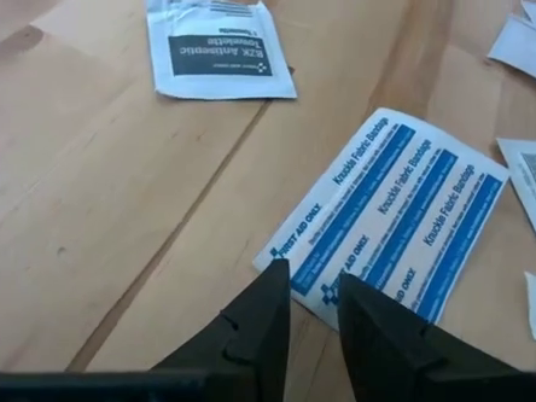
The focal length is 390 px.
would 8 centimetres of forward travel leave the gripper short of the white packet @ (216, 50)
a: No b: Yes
a

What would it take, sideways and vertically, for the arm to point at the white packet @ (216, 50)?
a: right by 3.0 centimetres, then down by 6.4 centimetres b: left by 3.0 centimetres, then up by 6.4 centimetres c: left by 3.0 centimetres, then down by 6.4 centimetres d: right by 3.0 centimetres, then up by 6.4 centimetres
b

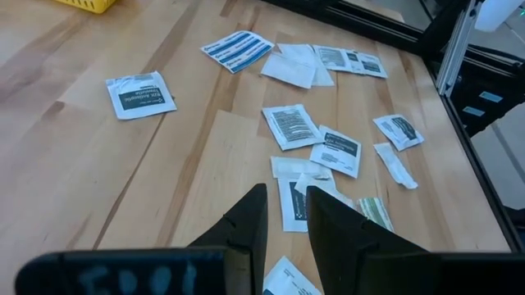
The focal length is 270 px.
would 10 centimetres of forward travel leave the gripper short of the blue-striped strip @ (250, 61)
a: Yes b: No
a

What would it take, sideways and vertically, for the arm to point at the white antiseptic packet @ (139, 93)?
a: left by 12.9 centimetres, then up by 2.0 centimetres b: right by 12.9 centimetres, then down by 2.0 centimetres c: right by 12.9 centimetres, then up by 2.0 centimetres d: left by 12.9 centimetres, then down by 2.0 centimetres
a

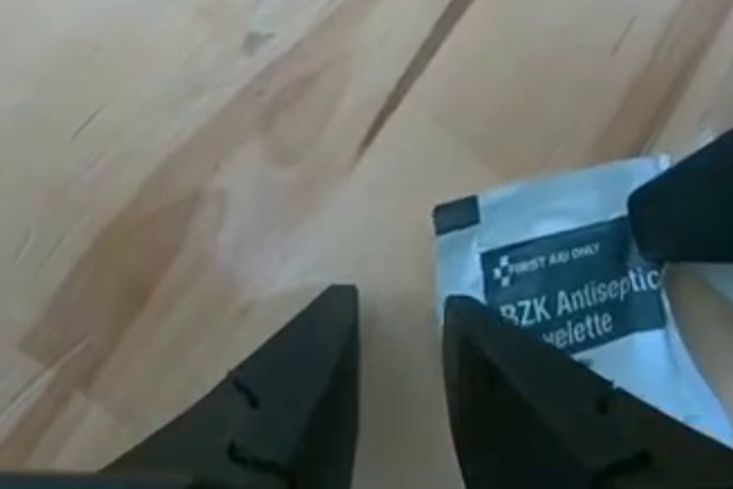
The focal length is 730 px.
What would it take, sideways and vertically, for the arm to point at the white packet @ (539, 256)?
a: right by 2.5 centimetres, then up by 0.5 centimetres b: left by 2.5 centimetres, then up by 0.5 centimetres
a

